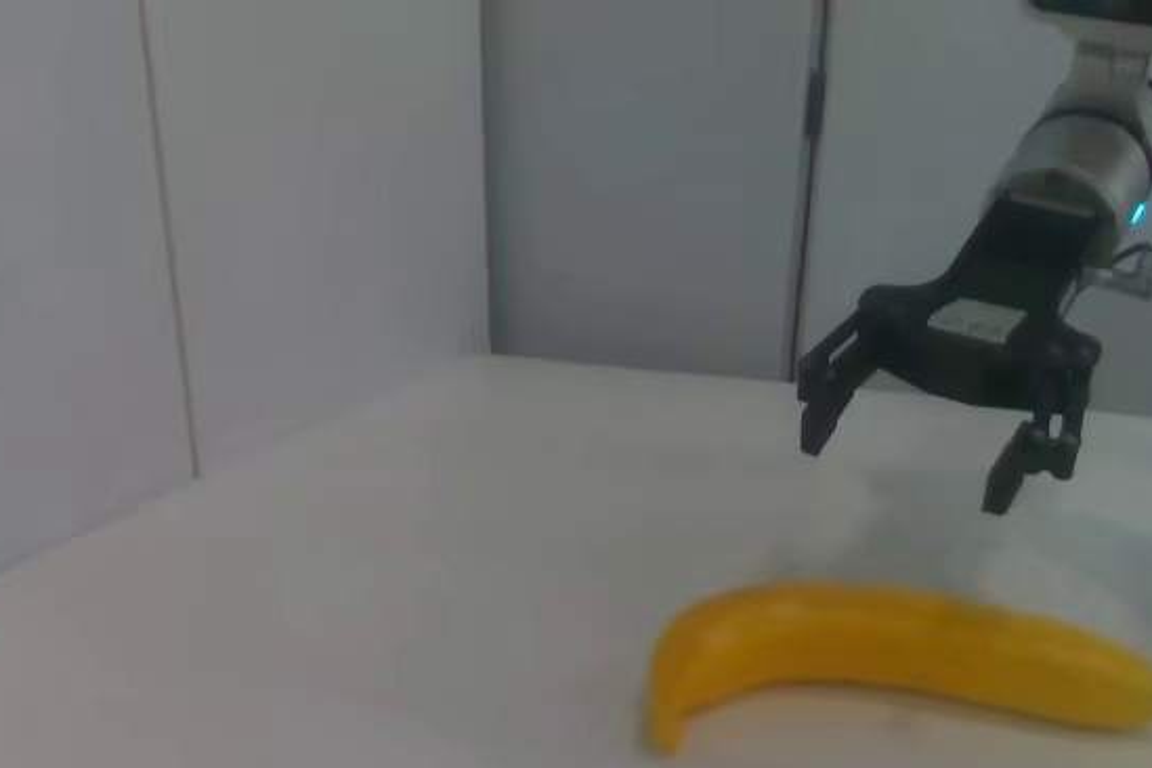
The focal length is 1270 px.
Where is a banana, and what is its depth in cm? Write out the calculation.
Location: (884, 638)
Endpoints: (652, 672), (1126, 648)
Size in the image = sqrt((1126 - 652)^2 + (672 - 648)^2) = 475 px
True size: about 16.7 cm
Depth = focal length * true size / size in the image = 1270 * 16.7 / 475 = 44.7 cm
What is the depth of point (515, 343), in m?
1.000
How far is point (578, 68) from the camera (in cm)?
91.3
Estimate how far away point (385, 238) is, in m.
0.844
